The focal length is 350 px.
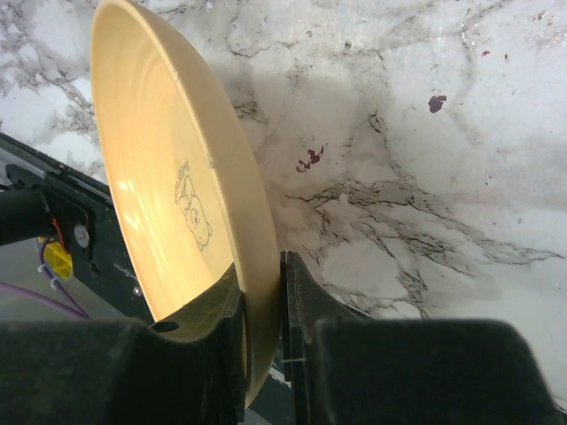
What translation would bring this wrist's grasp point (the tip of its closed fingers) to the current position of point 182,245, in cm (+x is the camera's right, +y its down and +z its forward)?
(-6.0, 0.0, 7.2)

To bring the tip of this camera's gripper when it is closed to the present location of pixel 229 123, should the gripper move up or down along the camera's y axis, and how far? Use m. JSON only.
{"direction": "up", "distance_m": 0.047}

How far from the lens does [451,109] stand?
0.587 feet

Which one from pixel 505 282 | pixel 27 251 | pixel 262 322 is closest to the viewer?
pixel 262 322

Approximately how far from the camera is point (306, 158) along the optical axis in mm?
231

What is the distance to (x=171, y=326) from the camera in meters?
0.074

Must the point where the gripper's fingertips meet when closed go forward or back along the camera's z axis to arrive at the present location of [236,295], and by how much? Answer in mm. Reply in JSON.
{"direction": "back", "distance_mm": 51}

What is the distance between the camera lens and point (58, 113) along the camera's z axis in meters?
0.385

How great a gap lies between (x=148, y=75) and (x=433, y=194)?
167 millimetres

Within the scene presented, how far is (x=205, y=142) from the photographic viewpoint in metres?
0.094

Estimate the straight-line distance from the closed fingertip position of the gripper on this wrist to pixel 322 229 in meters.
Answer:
0.095

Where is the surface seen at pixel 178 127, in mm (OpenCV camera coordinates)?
(-55, -45, 178)

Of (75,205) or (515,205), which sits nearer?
(515,205)

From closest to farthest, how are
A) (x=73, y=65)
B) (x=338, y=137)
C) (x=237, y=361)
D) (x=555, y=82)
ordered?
1. (x=237, y=361)
2. (x=555, y=82)
3. (x=338, y=137)
4. (x=73, y=65)

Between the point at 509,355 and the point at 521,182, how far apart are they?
17.1 centimetres

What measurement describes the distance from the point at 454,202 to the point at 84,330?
0.192 meters

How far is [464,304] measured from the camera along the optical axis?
0.199 meters

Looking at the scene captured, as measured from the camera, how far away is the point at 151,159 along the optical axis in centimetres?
21.8

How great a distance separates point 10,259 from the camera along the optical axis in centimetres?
56.7

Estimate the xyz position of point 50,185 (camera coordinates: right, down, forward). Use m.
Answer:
(-0.291, -0.036, 0.424)

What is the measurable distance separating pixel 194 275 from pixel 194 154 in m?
0.084

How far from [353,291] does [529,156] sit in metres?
0.130

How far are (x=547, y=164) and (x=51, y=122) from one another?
468 mm

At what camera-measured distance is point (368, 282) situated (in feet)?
0.752

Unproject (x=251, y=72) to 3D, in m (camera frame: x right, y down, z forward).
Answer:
(-0.024, -0.098, 0.238)

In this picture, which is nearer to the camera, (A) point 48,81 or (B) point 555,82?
(B) point 555,82

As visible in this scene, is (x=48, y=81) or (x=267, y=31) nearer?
(x=267, y=31)
